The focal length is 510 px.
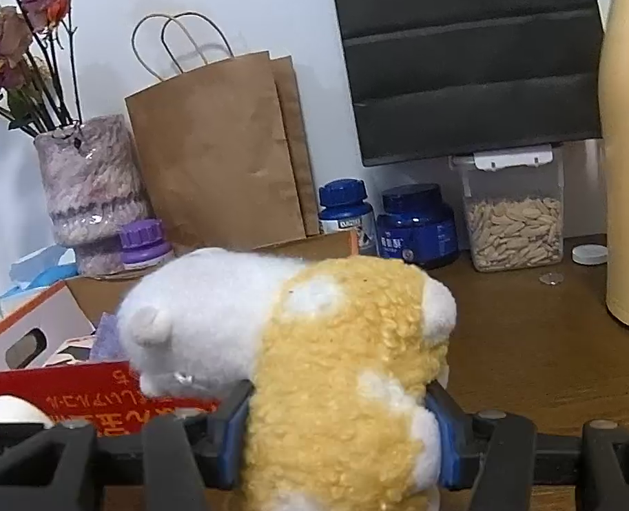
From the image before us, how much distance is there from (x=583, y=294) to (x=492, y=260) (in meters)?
0.110

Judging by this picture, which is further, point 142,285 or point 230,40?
point 230,40

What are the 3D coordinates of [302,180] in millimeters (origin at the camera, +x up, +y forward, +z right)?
(86, 582, -14)

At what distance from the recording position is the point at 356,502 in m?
0.096

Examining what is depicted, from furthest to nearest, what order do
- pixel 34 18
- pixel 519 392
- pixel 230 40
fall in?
pixel 230 40
pixel 34 18
pixel 519 392

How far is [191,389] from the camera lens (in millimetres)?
149

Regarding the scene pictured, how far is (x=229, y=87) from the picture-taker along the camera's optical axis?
0.535 m

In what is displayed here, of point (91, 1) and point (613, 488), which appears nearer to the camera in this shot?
point (613, 488)

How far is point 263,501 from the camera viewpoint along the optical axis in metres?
0.100

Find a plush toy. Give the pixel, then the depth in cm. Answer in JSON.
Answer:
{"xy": [331, 393], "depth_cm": 11.2}

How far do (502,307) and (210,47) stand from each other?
45.9cm

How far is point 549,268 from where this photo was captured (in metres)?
0.473

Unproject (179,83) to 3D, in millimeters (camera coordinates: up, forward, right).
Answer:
(196, 551, -156)

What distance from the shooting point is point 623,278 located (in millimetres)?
327

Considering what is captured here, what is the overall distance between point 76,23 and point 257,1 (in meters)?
0.276

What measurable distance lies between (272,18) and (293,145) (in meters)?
0.162

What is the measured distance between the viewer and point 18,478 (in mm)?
70

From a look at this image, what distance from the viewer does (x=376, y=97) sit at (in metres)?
0.464
